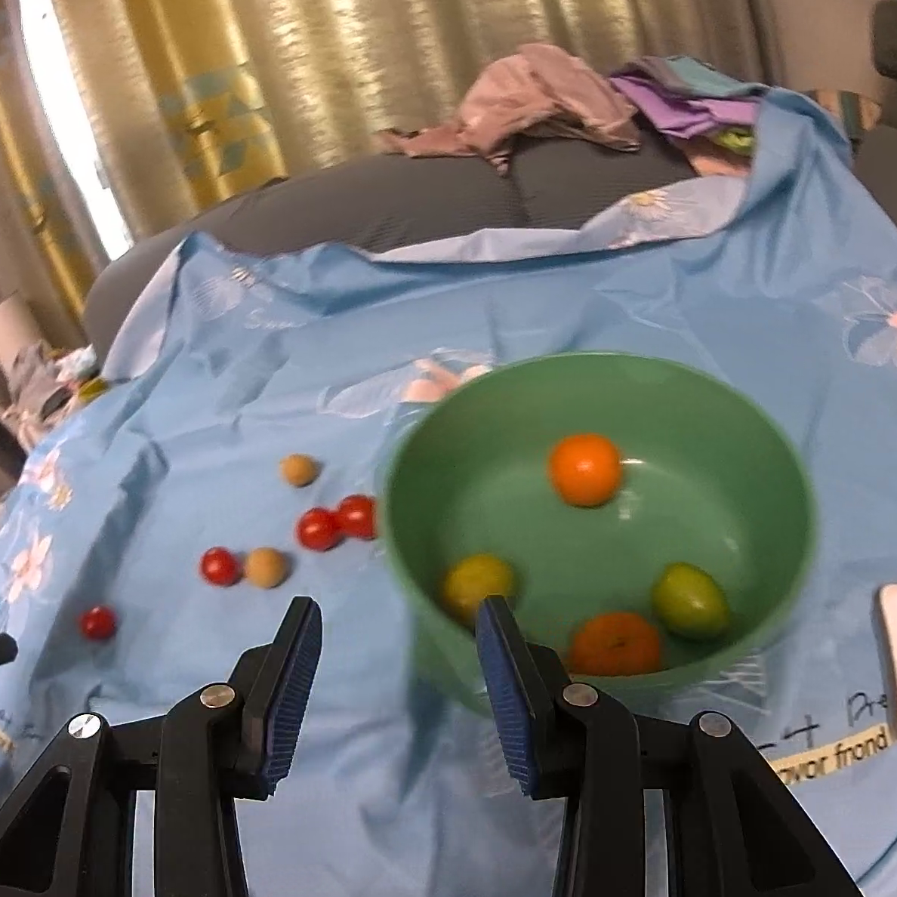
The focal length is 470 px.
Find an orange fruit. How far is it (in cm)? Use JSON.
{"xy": [584, 465], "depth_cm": 25.3}
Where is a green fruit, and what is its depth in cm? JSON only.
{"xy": [688, 602], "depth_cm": 17.6}
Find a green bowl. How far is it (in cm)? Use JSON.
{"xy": [713, 492], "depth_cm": 22.9}
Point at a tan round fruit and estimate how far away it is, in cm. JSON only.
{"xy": [264, 564], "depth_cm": 28.6}
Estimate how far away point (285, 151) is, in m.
0.861
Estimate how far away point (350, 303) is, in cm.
60.8
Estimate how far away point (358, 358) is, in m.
0.480
